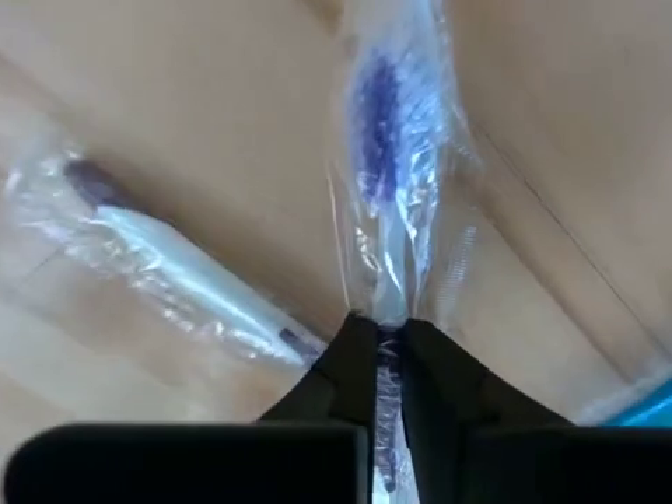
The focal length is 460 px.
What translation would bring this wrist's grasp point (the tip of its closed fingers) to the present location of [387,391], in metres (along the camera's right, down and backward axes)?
(-0.001, 0.012, 0.010)

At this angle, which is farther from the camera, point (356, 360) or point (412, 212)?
point (412, 212)

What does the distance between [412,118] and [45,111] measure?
0.252 feet

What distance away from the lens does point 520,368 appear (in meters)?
0.12

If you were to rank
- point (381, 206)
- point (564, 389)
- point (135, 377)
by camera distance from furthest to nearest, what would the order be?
point (135, 377)
point (564, 389)
point (381, 206)

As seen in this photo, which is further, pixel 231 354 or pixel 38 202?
pixel 231 354

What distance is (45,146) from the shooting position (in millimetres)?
101

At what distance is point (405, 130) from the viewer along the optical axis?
0.09 meters

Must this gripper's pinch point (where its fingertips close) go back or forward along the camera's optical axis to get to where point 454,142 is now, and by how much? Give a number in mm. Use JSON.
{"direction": "back", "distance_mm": 19}

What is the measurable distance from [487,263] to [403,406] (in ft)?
0.12

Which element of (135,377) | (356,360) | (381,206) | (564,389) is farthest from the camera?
(135,377)

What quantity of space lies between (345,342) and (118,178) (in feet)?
0.21

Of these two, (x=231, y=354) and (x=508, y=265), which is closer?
(x=508, y=265)

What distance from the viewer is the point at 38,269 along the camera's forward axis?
124 mm

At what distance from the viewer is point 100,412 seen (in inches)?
6.28

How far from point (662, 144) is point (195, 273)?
0.11 metres

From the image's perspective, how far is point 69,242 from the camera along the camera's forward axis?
11.7cm

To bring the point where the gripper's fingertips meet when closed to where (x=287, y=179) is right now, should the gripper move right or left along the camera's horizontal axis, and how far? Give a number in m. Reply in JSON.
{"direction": "left", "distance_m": 0.023}

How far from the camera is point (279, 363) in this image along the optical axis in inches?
5.21

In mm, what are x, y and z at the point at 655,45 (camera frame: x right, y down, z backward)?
(54, -35, -75)

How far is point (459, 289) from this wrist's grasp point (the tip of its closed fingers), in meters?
0.02

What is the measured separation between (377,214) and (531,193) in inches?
1.28

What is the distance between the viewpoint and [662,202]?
9.1 cm

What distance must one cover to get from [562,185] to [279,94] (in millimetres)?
60

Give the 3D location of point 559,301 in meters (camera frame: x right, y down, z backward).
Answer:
(0.054, 0.012, -0.108)

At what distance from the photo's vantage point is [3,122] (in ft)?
0.33

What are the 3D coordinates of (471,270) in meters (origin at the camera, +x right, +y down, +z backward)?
(0.032, 0.004, -0.106)
